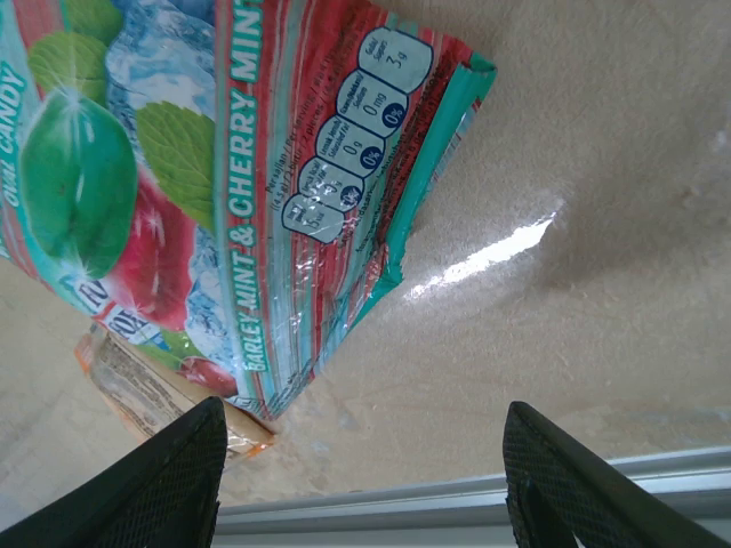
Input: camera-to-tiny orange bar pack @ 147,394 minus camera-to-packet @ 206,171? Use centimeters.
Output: ~12.0 centimeters.
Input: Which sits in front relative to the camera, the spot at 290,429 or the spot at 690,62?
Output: The spot at 690,62.
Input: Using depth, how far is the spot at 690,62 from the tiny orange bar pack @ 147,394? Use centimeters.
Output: ~22.5 centimeters.
